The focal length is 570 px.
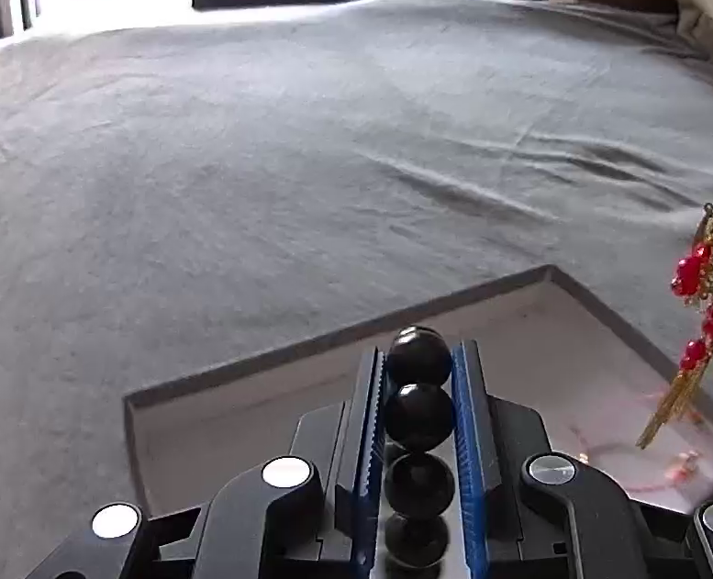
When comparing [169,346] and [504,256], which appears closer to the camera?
[169,346]

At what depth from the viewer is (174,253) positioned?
1.374ft

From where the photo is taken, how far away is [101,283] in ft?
1.266

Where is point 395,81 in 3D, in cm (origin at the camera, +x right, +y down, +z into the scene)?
(4.8, -27.6, 71.7)

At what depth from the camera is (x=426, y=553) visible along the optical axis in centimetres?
10.4

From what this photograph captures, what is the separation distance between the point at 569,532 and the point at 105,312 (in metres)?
0.360

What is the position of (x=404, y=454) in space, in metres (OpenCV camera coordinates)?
(0.009, 0.035, 0.115)

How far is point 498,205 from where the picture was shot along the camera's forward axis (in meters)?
0.496

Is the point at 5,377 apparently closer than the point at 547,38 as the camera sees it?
Yes

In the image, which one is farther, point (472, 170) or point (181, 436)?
point (472, 170)

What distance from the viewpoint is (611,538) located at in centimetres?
6.5

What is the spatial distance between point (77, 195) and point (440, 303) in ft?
1.121

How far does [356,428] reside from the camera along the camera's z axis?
0.095 meters

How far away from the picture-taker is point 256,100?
25.28 inches

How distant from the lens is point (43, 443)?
281 mm

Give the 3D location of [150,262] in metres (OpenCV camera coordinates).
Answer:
(-0.157, -0.017, 0.409)

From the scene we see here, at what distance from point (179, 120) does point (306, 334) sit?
352 millimetres

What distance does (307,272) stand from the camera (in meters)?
0.415

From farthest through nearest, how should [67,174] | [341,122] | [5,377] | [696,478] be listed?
[341,122]
[67,174]
[5,377]
[696,478]

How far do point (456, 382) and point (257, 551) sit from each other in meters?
0.054

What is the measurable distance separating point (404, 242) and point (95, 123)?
0.389 metres

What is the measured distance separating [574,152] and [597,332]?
0.994ft

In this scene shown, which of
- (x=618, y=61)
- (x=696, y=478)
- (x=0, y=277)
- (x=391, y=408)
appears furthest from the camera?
(x=618, y=61)
